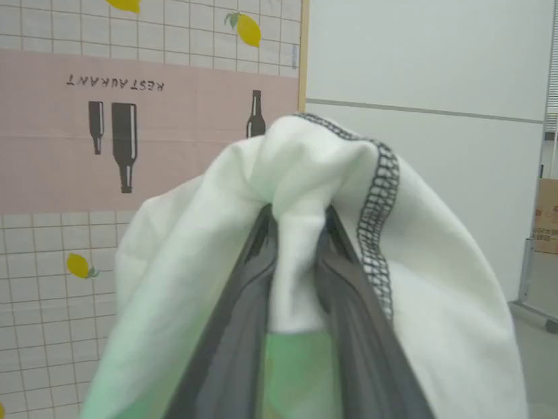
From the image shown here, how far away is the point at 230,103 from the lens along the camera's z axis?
0.695 metres

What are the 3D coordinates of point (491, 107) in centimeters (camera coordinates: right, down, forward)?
(82.4, -39.3, 122.3)

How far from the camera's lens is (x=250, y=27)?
67.3 centimetres

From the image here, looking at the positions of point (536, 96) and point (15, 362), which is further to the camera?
point (536, 96)

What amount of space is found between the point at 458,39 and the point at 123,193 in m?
1.195

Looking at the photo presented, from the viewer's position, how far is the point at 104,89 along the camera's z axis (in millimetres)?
612

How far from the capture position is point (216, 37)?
65.6 centimetres

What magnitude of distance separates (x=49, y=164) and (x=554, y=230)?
9.862 ft

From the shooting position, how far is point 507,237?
1.383 meters

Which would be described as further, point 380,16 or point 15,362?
point 380,16

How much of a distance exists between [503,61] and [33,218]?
5.159ft

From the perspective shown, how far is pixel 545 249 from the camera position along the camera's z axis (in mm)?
2390

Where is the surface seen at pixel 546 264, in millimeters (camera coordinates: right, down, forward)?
(1771, 367, 2120)

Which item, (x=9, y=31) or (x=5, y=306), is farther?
(x=5, y=306)

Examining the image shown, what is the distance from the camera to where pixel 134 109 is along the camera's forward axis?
0.637 meters

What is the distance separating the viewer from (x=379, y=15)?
3.241 feet

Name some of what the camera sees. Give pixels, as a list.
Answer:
- garment (446, 310)

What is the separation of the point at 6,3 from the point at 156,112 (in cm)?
30.0
